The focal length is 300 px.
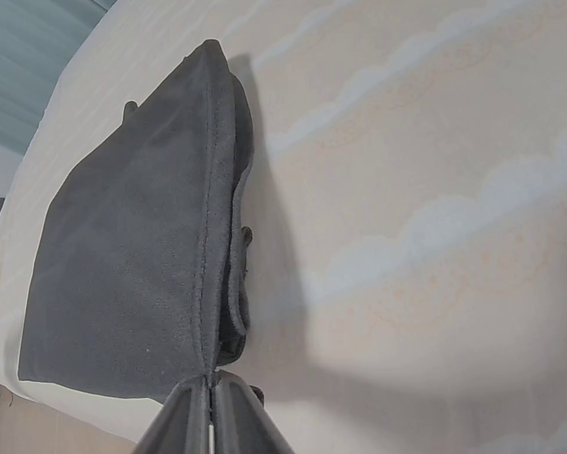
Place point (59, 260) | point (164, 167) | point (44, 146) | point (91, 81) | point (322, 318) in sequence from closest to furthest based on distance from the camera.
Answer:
1. point (322, 318)
2. point (164, 167)
3. point (59, 260)
4. point (91, 81)
5. point (44, 146)

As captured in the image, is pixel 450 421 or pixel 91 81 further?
pixel 91 81

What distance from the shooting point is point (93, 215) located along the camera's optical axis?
209 mm

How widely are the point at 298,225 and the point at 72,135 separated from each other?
0.516 metres

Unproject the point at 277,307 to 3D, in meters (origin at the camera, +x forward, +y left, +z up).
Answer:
(0.122, 0.002, -0.032)

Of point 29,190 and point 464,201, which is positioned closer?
point 464,201

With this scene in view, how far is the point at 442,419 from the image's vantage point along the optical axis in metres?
0.082

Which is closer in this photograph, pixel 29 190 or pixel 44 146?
pixel 29 190

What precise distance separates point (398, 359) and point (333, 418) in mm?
30

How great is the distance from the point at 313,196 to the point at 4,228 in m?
0.922

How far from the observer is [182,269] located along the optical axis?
133 millimetres

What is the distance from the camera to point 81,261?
0.194m

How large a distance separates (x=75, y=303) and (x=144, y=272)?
0.087 meters

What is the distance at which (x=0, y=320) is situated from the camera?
36.8cm

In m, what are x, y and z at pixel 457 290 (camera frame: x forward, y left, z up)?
(0.091, -0.055, -0.019)

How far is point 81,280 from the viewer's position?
0.599ft

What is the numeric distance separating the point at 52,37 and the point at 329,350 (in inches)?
82.89

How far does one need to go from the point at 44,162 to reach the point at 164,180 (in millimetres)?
589

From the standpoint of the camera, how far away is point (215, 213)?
0.135 meters

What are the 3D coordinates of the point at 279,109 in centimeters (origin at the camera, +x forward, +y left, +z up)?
(16.3, 0.0, 6.4)

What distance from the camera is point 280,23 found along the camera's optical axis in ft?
0.634

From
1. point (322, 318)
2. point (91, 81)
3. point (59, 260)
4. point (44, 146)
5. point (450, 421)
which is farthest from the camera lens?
point (44, 146)

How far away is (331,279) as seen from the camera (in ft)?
0.376
